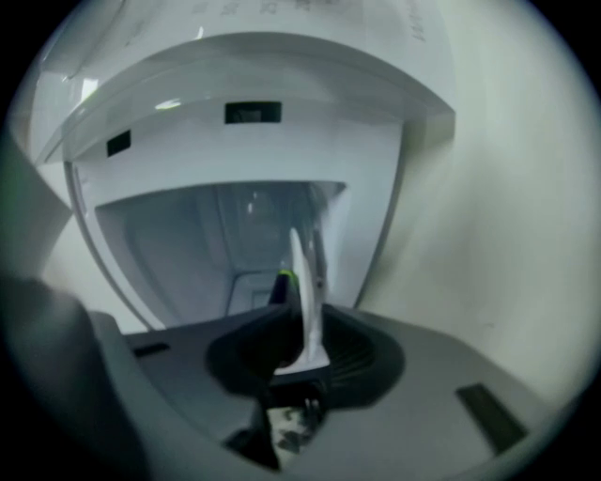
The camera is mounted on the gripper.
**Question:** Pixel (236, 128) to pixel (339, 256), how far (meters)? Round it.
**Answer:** 0.09 meters

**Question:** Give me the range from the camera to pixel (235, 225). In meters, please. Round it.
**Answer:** 0.33 meters

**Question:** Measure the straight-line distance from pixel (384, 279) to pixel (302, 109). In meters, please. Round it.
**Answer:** 0.12 meters

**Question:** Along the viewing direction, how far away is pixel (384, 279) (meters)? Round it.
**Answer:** 0.10 meters

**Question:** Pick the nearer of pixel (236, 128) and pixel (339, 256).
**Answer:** pixel (236, 128)

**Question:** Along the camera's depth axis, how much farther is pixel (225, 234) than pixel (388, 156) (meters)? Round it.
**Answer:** 0.27 meters

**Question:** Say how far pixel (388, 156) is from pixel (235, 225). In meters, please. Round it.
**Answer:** 0.34 meters

